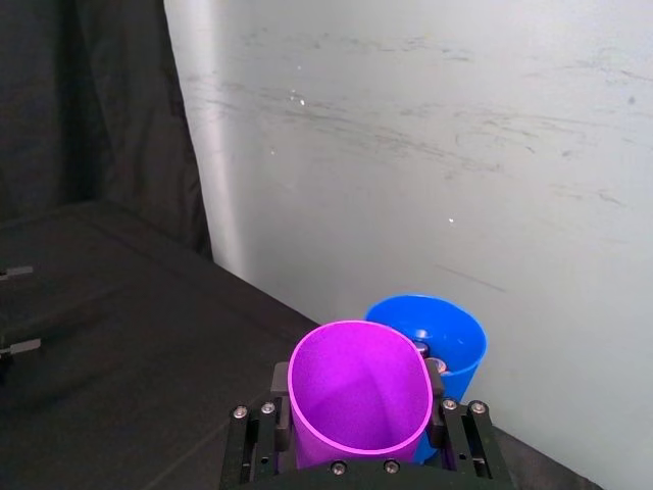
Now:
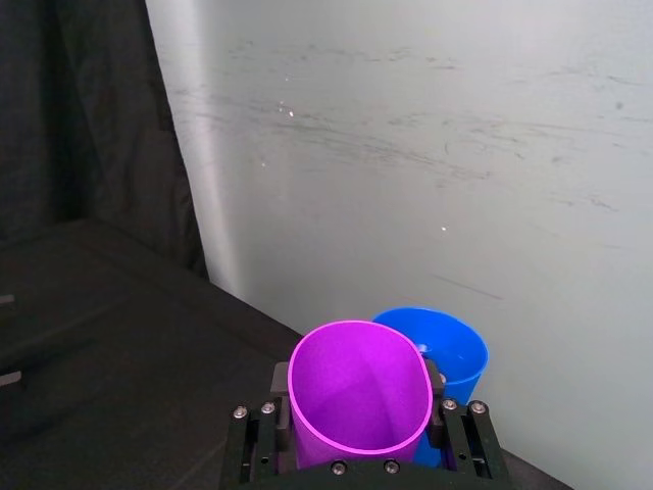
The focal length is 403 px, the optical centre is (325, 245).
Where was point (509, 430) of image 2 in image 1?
[508, 422]
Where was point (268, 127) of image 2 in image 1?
[279, 115]
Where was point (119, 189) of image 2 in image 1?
[129, 173]
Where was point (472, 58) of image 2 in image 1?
[487, 50]
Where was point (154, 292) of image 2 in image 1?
[164, 273]
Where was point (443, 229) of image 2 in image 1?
[450, 220]
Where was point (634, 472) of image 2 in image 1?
[630, 465]
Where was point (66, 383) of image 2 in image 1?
[79, 356]
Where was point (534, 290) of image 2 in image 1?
[539, 283]
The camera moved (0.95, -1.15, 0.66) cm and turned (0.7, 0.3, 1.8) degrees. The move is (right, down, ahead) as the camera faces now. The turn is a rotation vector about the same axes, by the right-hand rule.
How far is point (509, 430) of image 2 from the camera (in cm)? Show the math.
Same point in image 1: (508, 422)
Lens distortion: small
Corrected for the turn = (508, 422) rotated by (-0.7, -0.3, -1.8) degrees = (512, 422)
Parallax in y = 422 - 430 = -8 px, too small to triangulate
Depth ≈ 71.7 cm
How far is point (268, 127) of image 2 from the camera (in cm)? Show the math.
Same point in image 1: (279, 115)
Lens distortion: small
Corrected for the turn = (279, 115) rotated by (-0.7, -0.3, -1.8) degrees = (273, 122)
Parallax in x = 273 - 268 = 5 px, too small to triangulate
Depth ≈ 79.4 cm
